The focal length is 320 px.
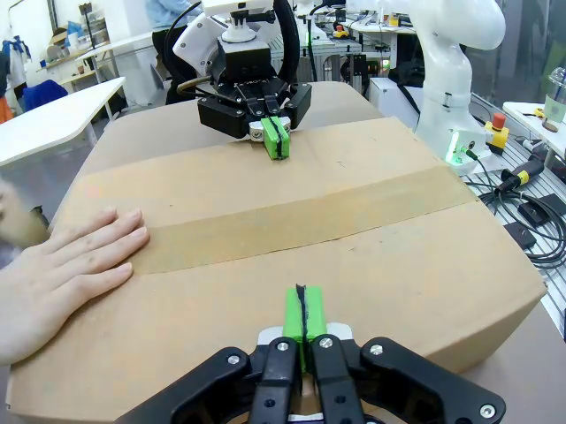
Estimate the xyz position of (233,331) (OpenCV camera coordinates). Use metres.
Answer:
(-0.024, 0.058, 0.152)

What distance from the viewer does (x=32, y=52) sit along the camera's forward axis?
3254mm

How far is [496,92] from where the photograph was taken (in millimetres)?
2792

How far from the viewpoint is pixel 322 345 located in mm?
101

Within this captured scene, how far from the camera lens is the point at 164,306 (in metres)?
0.166

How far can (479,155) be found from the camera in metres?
0.680

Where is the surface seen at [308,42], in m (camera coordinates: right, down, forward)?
(0.169, -1.104, 1.835)

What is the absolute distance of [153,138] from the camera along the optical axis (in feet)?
1.923

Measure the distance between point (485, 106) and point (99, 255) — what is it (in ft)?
12.675

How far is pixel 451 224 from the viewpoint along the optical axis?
0.195 metres

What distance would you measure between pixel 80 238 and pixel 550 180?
950mm

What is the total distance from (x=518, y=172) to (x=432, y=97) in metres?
0.266

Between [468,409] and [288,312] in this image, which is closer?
[468,409]

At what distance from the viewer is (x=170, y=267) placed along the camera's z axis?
0.617 feet

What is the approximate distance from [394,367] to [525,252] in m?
0.564

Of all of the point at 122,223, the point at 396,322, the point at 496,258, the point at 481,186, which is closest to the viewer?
the point at 396,322

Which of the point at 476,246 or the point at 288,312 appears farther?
the point at 476,246

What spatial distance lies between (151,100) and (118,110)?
42.7 cm

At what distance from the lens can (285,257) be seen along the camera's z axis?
0.617ft

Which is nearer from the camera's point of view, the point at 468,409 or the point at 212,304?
the point at 468,409

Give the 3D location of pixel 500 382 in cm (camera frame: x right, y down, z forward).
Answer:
(18.6, 14.2, 20.1)

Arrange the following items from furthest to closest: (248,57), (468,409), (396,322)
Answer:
(248,57) → (396,322) → (468,409)

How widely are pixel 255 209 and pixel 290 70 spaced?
7.81 inches
